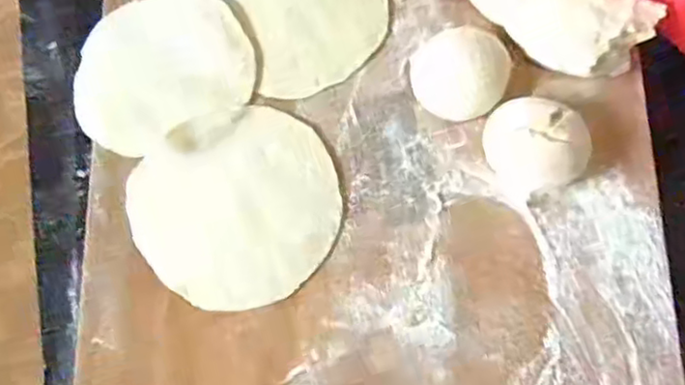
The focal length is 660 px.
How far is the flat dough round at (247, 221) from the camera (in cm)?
46.0
